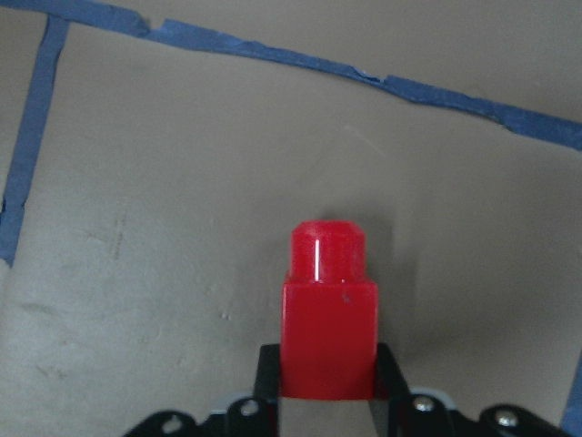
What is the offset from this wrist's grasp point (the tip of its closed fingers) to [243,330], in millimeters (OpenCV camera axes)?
(-32, -14, 9)

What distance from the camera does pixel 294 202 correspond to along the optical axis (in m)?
0.166

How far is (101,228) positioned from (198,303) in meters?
0.050

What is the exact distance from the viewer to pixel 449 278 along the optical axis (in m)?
0.165

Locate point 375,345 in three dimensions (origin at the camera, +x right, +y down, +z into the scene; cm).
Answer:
(2.6, 4.3, 13.9)

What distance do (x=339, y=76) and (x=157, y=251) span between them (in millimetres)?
100

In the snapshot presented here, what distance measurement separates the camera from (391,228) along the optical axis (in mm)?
165

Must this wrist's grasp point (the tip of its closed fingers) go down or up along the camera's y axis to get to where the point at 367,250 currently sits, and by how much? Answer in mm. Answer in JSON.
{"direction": "up", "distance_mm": 46}

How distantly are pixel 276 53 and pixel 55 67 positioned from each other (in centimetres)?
8.8

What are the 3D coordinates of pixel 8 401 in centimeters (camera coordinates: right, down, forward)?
(-12.0, 7.7, 17.3)

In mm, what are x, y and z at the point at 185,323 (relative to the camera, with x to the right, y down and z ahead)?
(-45, 43, 169)

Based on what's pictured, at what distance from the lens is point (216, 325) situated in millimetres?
169

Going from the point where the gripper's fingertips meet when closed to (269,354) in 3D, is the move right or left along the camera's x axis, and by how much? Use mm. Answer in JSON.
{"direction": "left", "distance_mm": 20}

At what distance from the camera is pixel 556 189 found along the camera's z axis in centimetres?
16.3

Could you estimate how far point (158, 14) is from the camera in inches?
6.49

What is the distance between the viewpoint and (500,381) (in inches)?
6.54

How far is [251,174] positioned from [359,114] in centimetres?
4.8

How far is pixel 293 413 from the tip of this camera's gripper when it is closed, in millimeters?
25

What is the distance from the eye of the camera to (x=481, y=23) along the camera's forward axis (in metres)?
0.161

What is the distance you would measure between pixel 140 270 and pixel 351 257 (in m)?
0.086

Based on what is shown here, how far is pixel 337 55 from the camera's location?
163 millimetres

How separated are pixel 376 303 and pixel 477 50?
105 mm
